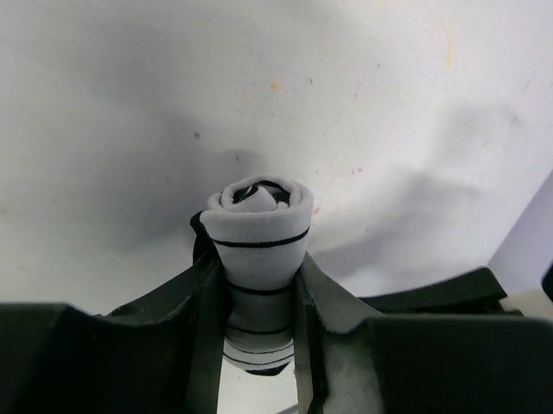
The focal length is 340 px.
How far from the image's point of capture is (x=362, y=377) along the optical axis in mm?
35

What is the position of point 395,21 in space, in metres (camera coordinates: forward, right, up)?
(0.181, 0.065, 0.101)

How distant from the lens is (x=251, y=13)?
0.14 m

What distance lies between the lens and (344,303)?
8.1 centimetres

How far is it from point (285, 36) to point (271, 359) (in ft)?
0.45

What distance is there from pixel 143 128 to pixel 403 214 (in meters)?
0.24

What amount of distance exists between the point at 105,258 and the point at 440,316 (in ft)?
0.49

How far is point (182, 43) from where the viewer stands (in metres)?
0.13

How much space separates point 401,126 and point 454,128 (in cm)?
7.5

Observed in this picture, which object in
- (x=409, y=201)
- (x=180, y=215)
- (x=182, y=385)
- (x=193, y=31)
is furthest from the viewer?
(x=409, y=201)

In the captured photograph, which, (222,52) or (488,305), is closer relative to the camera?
(222,52)

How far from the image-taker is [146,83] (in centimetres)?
12.5

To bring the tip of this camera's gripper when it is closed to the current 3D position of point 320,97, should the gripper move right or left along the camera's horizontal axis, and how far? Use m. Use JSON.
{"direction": "right", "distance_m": 0.030}

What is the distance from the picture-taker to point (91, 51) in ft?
0.36

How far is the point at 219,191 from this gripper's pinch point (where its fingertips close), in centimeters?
4.0

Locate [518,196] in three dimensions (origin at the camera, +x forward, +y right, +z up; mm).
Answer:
(486, 354, 19)

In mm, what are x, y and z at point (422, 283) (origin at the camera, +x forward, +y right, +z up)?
(432, 189, -95)

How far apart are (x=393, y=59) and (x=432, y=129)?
0.283 ft

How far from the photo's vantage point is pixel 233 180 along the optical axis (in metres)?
0.17

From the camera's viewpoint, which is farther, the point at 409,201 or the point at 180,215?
the point at 409,201

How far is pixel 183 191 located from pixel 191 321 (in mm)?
93

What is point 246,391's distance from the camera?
0.981ft

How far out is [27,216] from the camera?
124mm

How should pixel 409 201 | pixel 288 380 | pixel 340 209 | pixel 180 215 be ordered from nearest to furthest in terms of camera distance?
pixel 180 215, pixel 340 209, pixel 409 201, pixel 288 380

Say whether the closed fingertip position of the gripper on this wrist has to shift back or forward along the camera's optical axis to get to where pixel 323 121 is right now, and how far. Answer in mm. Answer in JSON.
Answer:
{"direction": "forward", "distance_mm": 38}

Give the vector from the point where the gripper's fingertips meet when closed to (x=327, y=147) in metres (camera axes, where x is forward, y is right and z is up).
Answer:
(0.050, 0.036, 0.054)

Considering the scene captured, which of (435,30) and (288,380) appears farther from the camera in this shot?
(288,380)
